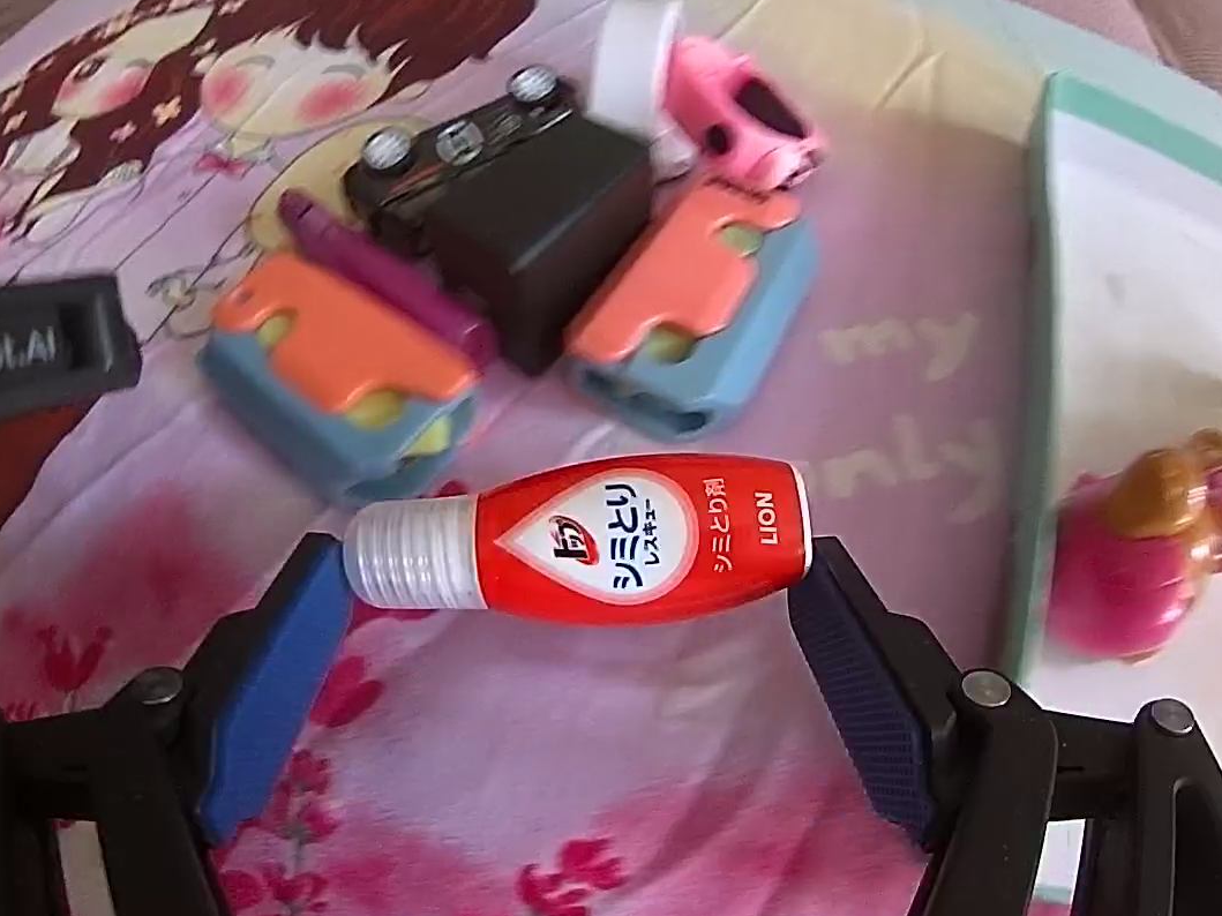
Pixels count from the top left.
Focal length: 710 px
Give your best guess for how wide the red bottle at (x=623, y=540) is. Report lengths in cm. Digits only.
2.5
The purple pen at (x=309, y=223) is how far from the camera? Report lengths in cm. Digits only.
18.1
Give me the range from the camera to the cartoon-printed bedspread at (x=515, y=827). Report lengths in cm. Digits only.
10.8
